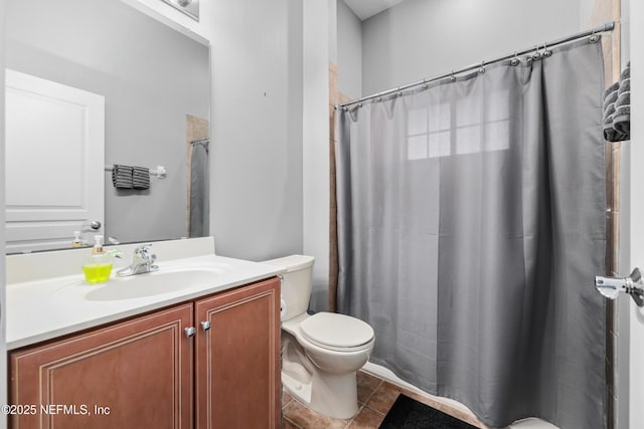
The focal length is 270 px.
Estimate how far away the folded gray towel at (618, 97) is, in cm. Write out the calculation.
Endpoints: (627, 62), (627, 141)
True size ≈ 22.3 cm
Apparent size = 141 - 62 = 79 px
Distance from the camera = focal length × true size / apparent size = 270 × 22.3 / 79 = 76.2 cm
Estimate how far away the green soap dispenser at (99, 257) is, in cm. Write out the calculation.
Endpoints: (97, 234), (97, 283)
True size ≈ 17.7 cm
Apparent size = 283 - 234 = 49 px
Distance from the camera = focal length × true size / apparent size = 270 × 17.7 / 49 = 97.5 cm
